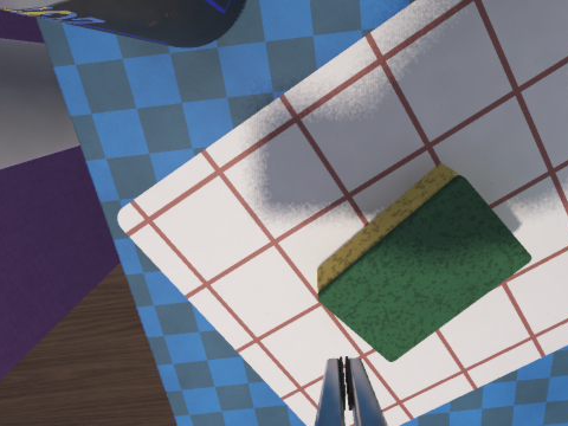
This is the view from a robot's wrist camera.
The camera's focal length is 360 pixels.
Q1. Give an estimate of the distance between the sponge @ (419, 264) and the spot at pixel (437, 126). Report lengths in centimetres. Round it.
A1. roughly 8 cm

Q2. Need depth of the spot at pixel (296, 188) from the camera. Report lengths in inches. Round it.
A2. roughly 8 in

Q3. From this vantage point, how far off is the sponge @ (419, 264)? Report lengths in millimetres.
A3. roughly 190 mm

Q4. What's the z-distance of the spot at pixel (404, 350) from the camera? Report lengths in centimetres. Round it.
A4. roughly 21 cm

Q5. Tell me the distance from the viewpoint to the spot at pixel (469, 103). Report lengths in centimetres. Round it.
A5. roughly 19 cm

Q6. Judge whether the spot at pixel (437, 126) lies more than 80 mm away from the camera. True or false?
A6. true

